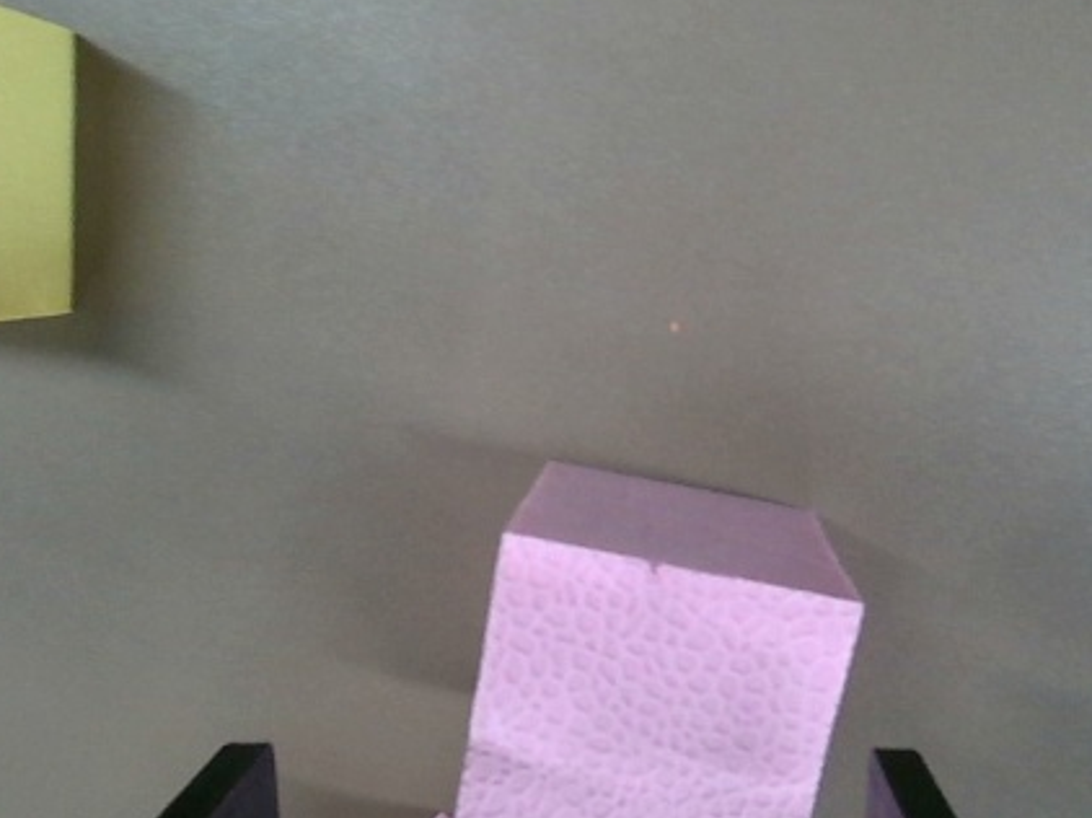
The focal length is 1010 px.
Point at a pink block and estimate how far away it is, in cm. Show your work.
Pixel: (674, 622)
Endpoints: (484, 653), (831, 724)
Apparent size = √((831 - 484)² + (724 - 653)²) = 354 px
Real size ≈ 5.9 cm
Depth = focal length · real size / apparent size = 1010 · 5.9 / 354 = 16.8 cm
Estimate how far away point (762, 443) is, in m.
0.223
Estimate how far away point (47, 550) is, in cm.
23.8
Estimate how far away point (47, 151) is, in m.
0.213
